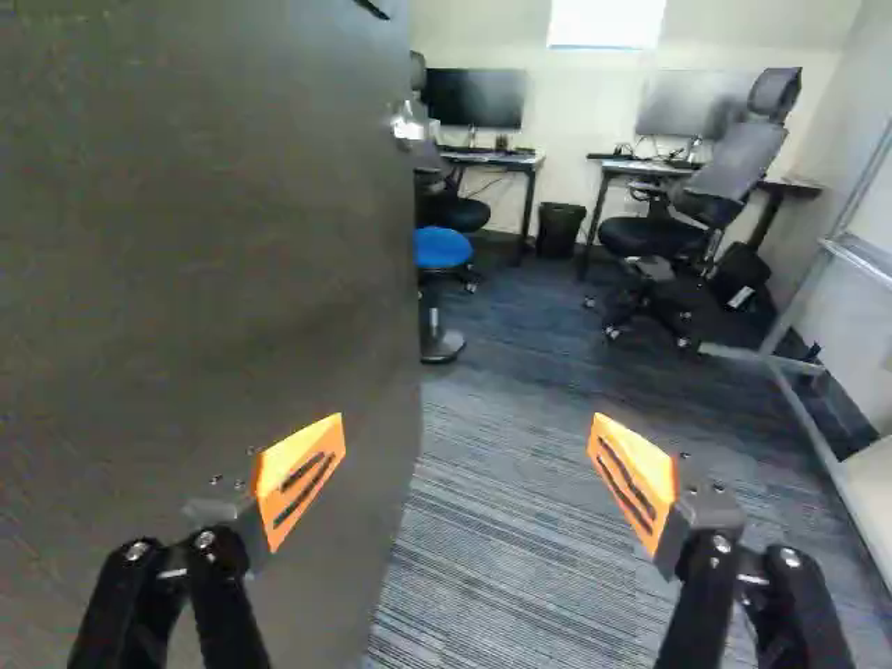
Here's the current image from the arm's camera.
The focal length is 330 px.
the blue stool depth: 1.32 metres
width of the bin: 0.32 metres
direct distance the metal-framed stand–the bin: 1.90 metres
